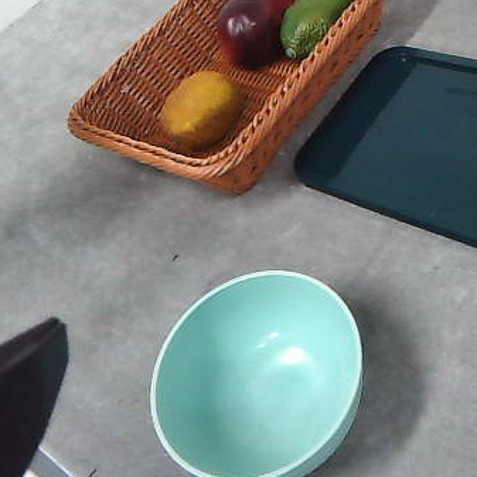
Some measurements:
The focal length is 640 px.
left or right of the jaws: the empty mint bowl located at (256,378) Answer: left
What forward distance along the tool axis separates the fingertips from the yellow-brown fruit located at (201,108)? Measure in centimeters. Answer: 39.2 centimeters
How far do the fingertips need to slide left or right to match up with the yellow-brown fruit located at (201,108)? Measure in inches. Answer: left 3.1 inches
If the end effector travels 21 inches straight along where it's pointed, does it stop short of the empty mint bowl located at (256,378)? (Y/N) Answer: N
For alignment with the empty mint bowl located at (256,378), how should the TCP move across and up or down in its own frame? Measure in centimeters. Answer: left 2.8 centimeters and down 17.8 centimeters
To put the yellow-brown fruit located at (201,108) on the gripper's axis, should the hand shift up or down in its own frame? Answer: down
